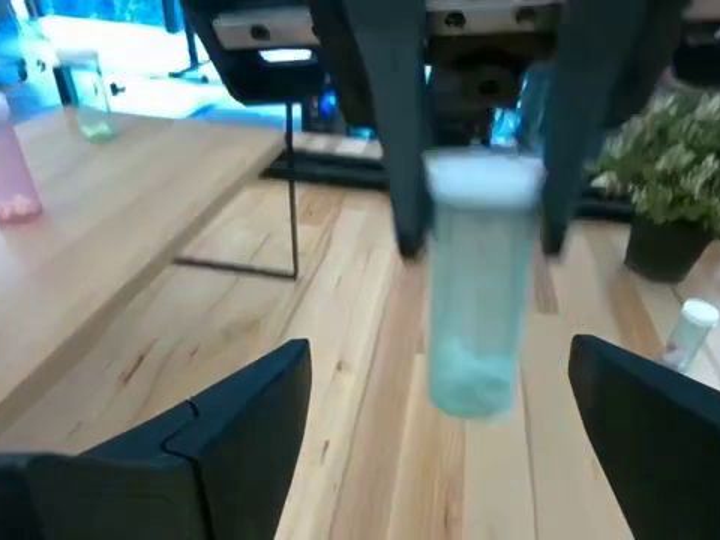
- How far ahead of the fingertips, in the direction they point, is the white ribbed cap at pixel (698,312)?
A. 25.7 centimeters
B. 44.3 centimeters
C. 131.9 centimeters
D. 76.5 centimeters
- A
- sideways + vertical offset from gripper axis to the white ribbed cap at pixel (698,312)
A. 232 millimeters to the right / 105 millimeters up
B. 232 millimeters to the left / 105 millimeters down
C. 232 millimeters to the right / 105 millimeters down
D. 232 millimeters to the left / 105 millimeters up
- C
